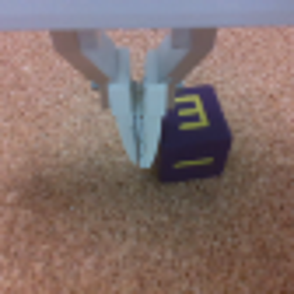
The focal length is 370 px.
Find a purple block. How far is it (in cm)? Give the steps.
Pixel: (197, 141)
Opposite edges: (194, 89), (194, 176)
Apparent size = 176 - 89 = 87 px
Physical size ≈ 4.4 cm
Depth = focal length * physical size / apparent size = 370 * 4.4 / 87 = 18.7 cm
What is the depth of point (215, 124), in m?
0.20
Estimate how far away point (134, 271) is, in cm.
17.1
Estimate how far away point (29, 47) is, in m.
0.27
